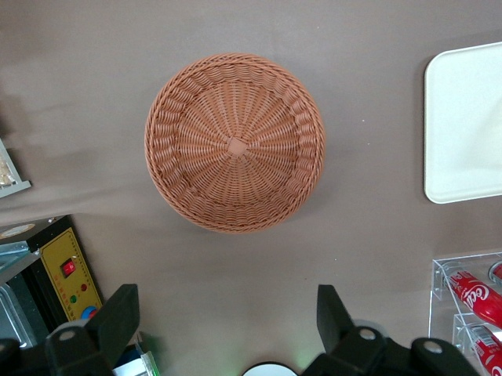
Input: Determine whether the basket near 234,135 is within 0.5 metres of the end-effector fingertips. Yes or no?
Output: Yes.
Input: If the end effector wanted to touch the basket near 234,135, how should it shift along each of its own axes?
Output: Left 0.019 metres / up 0.089 metres / forward 0.383 metres.
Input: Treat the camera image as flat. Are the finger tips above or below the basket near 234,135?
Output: Below.
